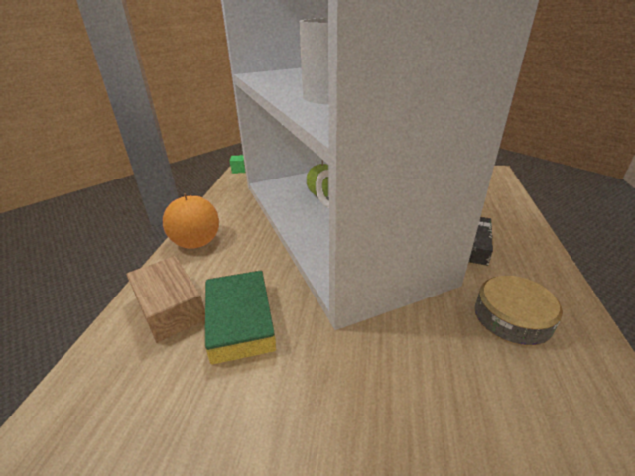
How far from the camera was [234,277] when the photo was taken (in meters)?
0.461

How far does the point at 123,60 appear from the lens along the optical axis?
1784 mm

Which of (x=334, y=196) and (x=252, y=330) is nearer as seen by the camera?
(x=334, y=196)

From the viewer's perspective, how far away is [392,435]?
0.324m

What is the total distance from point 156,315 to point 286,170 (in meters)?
0.418

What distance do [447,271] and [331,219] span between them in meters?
0.190

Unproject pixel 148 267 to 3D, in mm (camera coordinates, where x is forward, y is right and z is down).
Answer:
(463, -214, 37)

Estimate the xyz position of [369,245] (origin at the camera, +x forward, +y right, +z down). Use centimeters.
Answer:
(37.5, 5.3, 0.8)

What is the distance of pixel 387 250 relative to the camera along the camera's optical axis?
390 millimetres

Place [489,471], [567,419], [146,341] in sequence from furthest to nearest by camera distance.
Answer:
[146,341], [567,419], [489,471]

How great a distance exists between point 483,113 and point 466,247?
0.538 feet

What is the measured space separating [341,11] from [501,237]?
0.451 m

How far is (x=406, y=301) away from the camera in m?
0.452

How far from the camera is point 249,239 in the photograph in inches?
23.00

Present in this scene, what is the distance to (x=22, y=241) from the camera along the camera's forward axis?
2.229 metres

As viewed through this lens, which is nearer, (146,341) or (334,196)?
(334,196)

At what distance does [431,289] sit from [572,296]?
7.15 inches

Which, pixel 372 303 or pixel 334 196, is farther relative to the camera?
pixel 372 303

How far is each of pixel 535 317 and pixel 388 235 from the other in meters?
0.181

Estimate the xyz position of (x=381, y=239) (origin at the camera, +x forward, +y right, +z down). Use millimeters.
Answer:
(378, 66, 2)

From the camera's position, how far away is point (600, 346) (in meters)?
0.398

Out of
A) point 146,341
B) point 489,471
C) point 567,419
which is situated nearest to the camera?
point 489,471

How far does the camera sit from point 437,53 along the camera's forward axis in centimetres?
29.2
